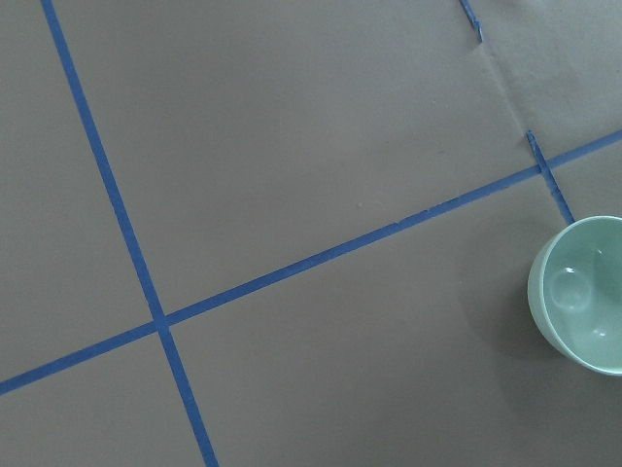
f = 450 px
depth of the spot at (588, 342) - 16.6 inches.
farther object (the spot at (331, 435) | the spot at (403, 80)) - The spot at (403, 80).
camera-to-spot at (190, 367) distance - 15.5 inches.
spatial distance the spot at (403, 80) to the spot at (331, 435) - 13.7 inches.
